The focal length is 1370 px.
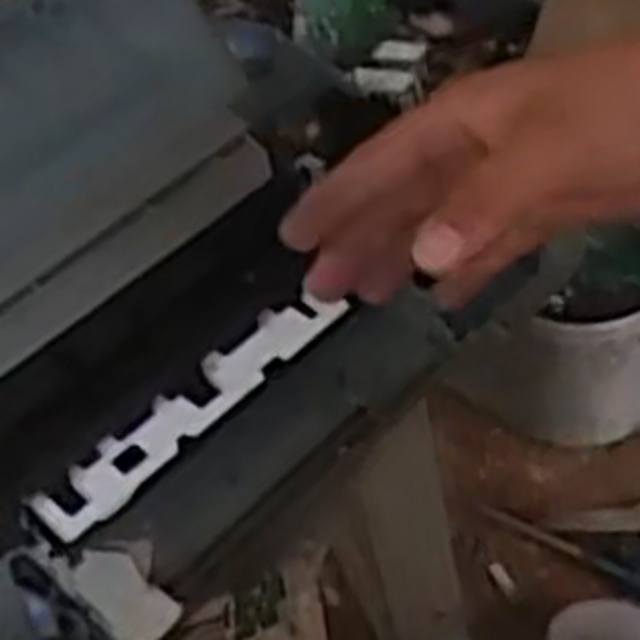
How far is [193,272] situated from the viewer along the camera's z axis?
69.7 cm

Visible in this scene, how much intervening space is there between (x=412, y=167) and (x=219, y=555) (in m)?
0.248

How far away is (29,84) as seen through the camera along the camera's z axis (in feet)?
2.333

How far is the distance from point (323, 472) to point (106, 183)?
18.4 cm

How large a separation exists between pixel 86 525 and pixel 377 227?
21.2cm

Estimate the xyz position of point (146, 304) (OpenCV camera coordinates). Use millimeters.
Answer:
(-86, -8, 684)

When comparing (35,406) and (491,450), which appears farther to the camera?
(491,450)

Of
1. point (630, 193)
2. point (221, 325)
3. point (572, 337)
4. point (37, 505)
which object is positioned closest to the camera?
point (630, 193)

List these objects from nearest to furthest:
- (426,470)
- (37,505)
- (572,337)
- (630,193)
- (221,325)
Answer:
(630,193) < (37,505) < (221,325) < (426,470) < (572,337)

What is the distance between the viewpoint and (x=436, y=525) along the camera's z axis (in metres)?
0.939

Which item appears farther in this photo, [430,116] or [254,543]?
[254,543]

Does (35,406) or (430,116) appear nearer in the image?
(430,116)

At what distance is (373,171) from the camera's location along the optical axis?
480 millimetres

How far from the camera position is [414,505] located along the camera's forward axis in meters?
0.921

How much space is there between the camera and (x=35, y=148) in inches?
27.46

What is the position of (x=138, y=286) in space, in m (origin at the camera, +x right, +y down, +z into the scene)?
(-0.090, -0.017, 0.686)

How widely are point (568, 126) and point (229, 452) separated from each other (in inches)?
12.17

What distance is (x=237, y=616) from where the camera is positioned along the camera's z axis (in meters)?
0.590

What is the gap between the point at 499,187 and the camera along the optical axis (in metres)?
0.419

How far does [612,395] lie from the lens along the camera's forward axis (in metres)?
1.108

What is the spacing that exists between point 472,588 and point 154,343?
47.4 cm

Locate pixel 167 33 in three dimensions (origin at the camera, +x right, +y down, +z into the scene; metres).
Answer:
(-0.086, -0.161, 0.759)

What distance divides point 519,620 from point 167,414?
0.484m
